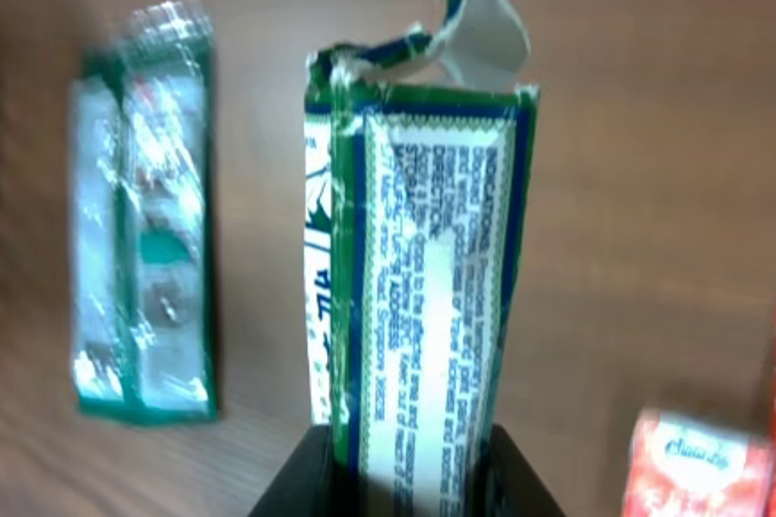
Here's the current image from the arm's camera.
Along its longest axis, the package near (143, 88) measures 31 cm.
